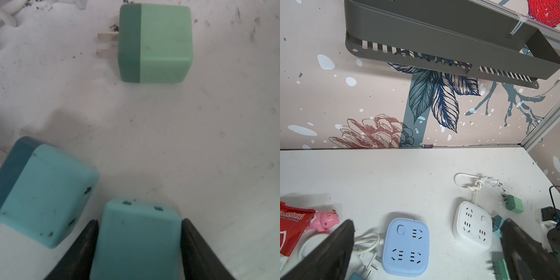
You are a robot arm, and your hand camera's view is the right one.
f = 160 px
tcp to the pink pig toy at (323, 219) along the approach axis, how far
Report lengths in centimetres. 16.2 centimetres
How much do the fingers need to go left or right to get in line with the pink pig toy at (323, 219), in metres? left by 0.212 metres
